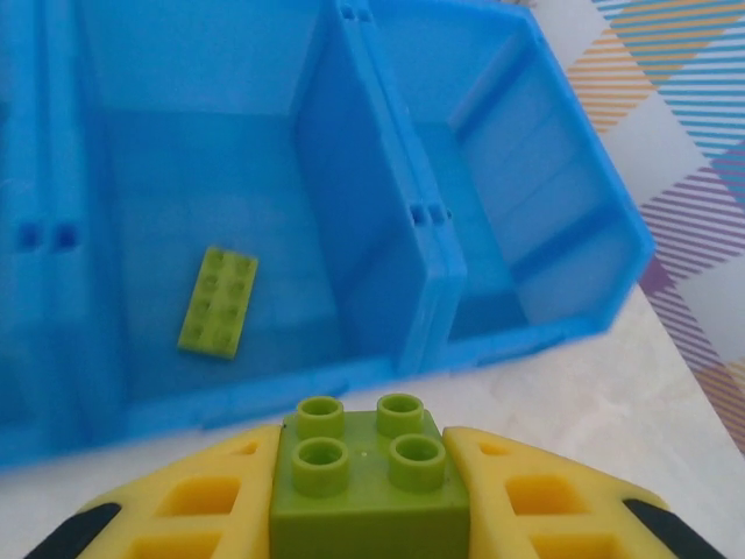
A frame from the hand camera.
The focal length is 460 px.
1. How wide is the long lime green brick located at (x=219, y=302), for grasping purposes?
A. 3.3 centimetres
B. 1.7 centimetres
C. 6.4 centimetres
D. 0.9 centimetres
A. 3.3 centimetres
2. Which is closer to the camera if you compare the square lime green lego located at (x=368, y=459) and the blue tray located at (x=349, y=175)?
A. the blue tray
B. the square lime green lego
B. the square lime green lego
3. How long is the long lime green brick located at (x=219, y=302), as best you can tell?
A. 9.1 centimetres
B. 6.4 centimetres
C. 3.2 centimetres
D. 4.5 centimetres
B. 6.4 centimetres
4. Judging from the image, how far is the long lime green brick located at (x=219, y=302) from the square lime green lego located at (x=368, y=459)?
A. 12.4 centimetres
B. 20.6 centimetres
B. 20.6 centimetres
